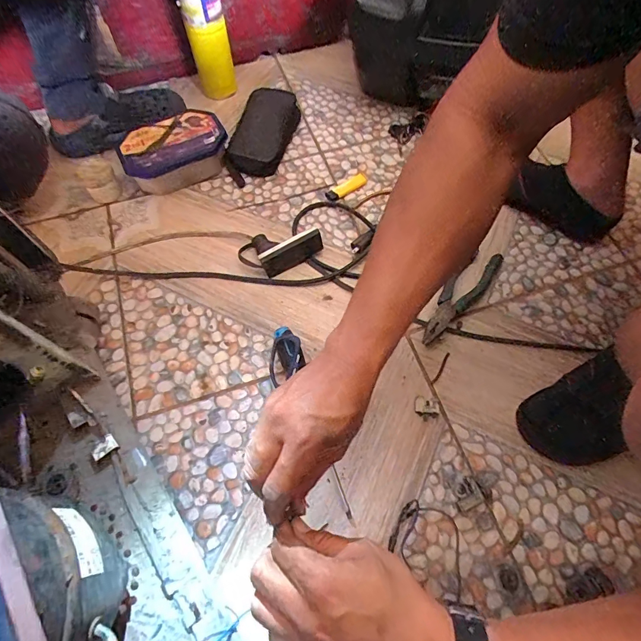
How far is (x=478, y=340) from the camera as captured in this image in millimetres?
583

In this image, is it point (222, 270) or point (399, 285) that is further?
point (222, 270)

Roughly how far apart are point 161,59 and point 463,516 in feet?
3.301

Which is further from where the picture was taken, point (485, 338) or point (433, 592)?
point (485, 338)

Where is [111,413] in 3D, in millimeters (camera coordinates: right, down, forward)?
(-231, 103, 430)

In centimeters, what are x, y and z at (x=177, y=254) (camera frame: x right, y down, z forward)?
(-23.8, -10.9, 64.8)

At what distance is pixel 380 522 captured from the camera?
473mm

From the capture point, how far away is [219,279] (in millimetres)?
622

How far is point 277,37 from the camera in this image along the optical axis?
0.855 m

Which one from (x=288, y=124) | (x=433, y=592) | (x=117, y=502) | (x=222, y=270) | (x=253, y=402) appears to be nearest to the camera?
(x=117, y=502)

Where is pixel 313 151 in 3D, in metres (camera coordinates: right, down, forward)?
(-0.013, -0.331, 0.764)

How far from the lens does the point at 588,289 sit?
2.045 feet

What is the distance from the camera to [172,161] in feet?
2.205

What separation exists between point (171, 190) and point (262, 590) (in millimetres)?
645

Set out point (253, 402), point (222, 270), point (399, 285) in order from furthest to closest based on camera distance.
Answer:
1. point (222, 270)
2. point (253, 402)
3. point (399, 285)

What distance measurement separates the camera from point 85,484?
0.398 m

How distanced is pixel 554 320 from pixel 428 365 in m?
0.219

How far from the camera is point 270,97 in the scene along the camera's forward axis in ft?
2.594

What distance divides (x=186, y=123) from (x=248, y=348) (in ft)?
1.432

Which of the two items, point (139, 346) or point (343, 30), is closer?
point (139, 346)

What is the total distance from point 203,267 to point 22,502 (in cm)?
41.2

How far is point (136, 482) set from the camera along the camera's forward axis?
399 millimetres

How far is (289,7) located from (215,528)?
0.969m
